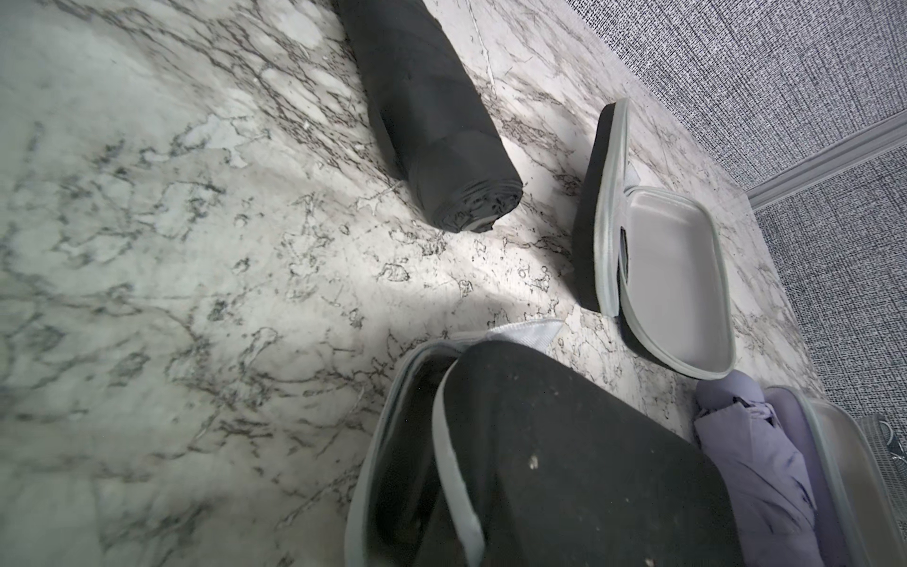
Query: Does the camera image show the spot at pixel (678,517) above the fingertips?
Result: No
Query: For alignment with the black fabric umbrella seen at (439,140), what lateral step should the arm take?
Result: Left by 1 centimetre
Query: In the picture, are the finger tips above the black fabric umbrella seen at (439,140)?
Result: No
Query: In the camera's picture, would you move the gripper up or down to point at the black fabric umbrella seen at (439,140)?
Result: Up
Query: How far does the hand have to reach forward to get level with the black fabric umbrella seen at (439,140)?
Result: About 9 centimetres
